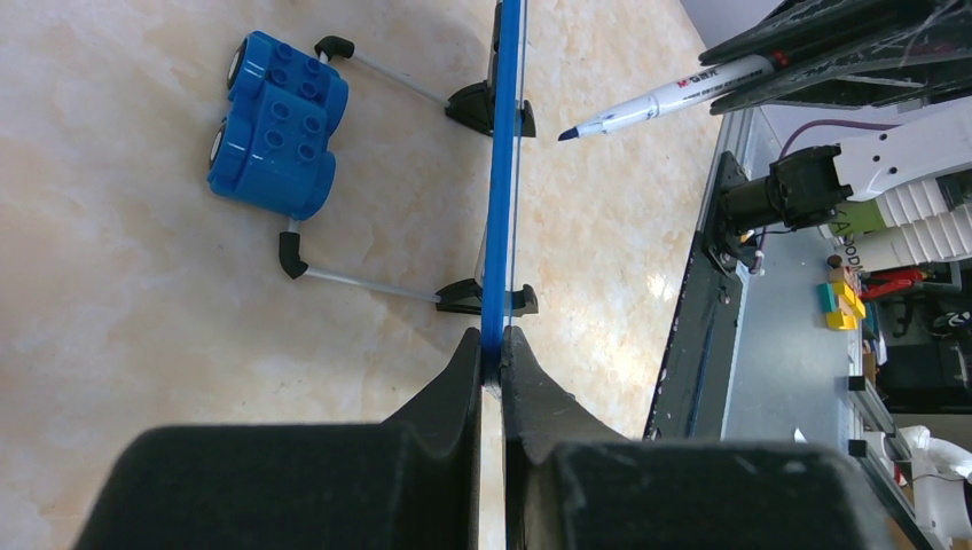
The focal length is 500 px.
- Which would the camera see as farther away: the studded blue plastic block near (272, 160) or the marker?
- The studded blue plastic block is deeper.
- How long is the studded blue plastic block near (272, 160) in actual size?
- About 84 mm, I think.
